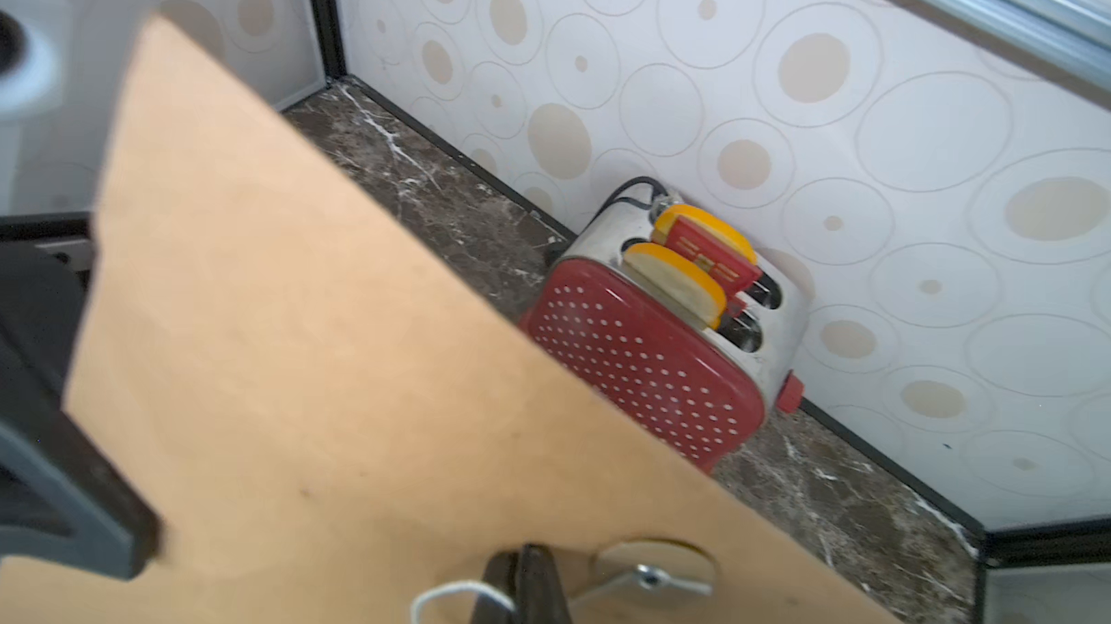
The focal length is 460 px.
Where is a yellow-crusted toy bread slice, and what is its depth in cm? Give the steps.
Position in the image: (676, 285)
Edges: (634, 244), (723, 311)
Size in pixels = √((723 − 634)² + (311 − 244)²) = 111 px
Physical size ≈ 9.4 cm
Distance = focal length × physical size / size in pixels = 460 × 9.4 / 111 = 39.0 cm
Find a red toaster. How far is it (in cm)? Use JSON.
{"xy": [645, 371], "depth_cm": 45.2}
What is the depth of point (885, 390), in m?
0.584
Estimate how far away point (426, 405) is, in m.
0.078
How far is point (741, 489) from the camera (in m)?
0.556
